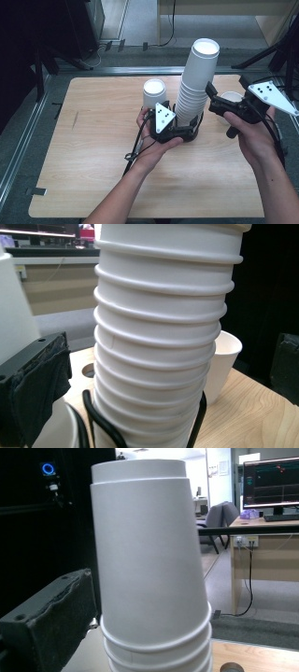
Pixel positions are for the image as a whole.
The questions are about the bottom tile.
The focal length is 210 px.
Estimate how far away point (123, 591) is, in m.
0.129
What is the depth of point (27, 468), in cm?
119.1
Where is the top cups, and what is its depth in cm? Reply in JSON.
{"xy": [149, 568], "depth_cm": 12.4}
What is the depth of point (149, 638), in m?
0.131
